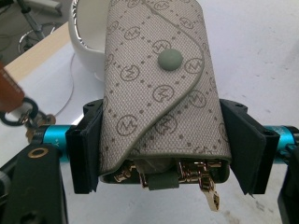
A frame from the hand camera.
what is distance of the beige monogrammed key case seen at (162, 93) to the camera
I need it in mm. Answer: ~72 mm
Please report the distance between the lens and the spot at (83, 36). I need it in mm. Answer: ~218 mm
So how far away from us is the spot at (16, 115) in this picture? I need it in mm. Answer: ~151 mm
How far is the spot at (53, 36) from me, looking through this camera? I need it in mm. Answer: ~368 mm
